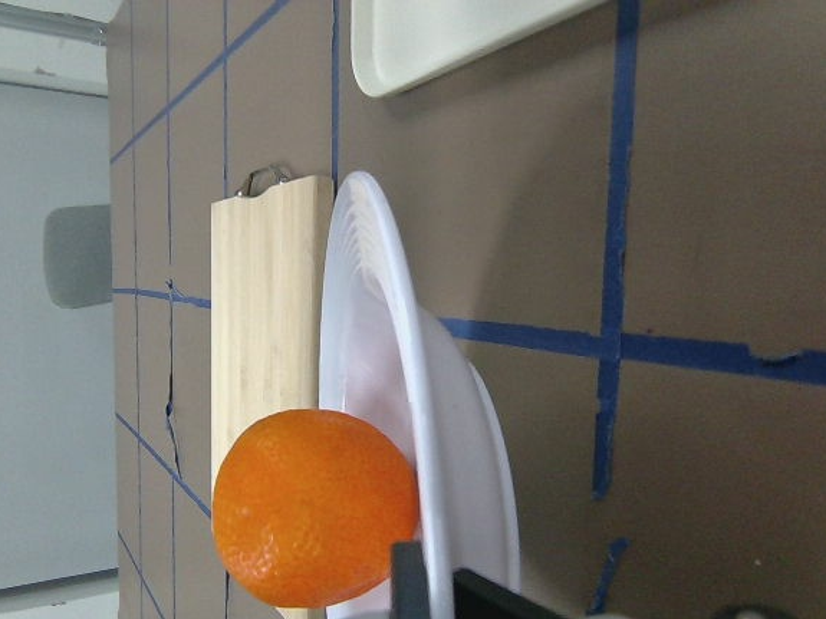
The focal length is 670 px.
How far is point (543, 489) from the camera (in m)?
0.284
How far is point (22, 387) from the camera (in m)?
2.046
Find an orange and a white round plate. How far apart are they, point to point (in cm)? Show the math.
Orange: pixel (315, 489), depth ≈ 21.3 cm
White round plate: pixel (381, 329), depth ≈ 28.0 cm
Gap in the image plane ≈ 5.6 cm
Depth gap = 28.0 − 21.3 = 6.7 cm
Distance = √(gap in the image plane² + depth gap²) = √(5.6² + 6.7²) = 8.7 cm
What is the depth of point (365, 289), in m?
0.278
